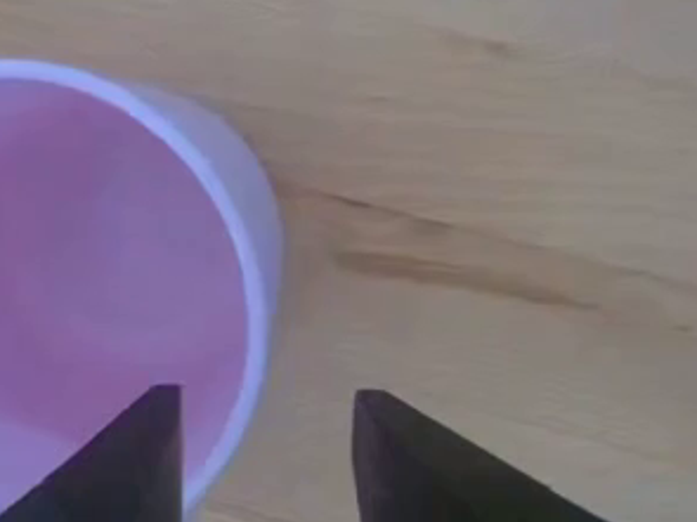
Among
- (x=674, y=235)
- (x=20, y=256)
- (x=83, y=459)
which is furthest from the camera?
(x=674, y=235)

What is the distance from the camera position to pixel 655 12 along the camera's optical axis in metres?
0.198

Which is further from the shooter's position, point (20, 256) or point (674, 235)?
point (674, 235)

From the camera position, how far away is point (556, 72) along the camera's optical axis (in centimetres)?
19.9

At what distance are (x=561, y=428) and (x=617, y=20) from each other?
0.104 metres

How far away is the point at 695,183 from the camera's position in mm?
205

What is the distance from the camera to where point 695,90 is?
0.660ft

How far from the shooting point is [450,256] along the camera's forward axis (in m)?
0.206

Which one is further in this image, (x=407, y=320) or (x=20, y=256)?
(x=407, y=320)

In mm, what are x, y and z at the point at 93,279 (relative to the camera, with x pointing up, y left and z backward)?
(-5, 69, -198)

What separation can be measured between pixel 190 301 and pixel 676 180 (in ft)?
0.409

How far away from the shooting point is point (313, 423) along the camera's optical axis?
0.214 metres

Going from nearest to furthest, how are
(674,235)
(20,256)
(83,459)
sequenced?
(83,459) < (20,256) < (674,235)

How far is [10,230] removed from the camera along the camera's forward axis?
0.180 meters

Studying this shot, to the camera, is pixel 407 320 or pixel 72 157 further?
pixel 407 320

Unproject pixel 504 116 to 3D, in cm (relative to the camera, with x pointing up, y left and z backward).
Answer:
(3.5, -3.7, -20.1)

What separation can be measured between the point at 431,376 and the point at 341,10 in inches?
3.85

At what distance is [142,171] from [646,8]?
0.127m

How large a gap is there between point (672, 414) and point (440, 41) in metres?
0.114

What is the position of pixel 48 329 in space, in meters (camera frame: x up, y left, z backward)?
(-0.018, 0.079, -0.192)

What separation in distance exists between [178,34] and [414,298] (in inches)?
3.63

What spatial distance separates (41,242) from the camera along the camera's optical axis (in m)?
0.189

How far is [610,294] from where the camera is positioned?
0.209 meters
